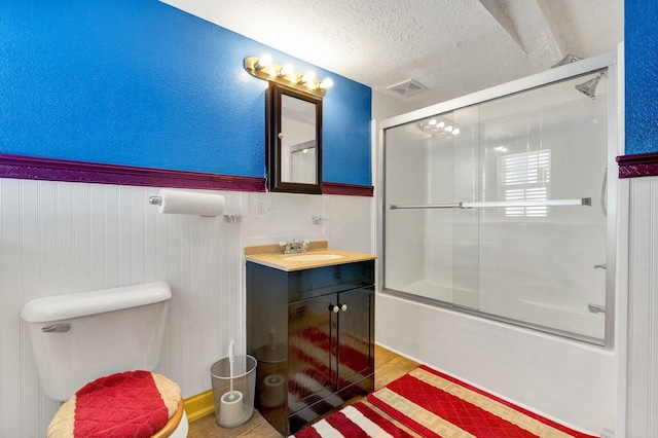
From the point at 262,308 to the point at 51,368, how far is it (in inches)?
34.4

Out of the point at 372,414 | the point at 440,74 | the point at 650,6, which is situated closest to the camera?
the point at 650,6

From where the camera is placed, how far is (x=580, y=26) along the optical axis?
5.99 ft

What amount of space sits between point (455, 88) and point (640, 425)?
2.49 meters

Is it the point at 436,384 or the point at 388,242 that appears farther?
the point at 388,242

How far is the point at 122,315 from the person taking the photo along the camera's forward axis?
1281 millimetres

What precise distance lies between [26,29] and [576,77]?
104 inches

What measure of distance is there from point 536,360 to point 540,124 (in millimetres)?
1740

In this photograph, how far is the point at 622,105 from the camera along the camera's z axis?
1349 mm

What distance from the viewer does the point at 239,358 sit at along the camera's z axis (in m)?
1.81

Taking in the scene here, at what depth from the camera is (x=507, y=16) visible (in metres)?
1.76

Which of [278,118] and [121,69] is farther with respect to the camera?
[278,118]

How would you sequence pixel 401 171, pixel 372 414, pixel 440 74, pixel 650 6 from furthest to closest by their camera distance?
pixel 401 171
pixel 440 74
pixel 372 414
pixel 650 6

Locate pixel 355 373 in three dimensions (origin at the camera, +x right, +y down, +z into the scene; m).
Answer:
(0.16, 0.94, 1.82)

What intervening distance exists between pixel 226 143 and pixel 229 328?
3.64 feet

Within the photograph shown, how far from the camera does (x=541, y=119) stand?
233 cm

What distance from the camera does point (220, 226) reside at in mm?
1752

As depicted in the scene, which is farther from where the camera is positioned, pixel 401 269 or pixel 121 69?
pixel 401 269

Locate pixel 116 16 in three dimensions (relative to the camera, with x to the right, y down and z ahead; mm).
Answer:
(-1011, -962, 1422)

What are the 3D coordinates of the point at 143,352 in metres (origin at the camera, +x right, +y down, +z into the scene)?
(-0.84, 0.60, 1.35)

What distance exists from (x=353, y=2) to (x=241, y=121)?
90 centimetres

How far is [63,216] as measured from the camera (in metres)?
1.29

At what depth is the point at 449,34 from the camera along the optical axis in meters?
1.85
